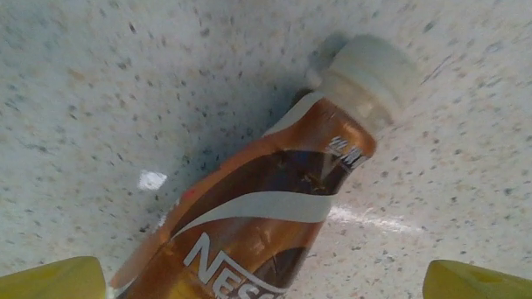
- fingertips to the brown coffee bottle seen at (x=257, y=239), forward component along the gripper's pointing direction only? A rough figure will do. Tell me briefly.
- Still 0.02 m.
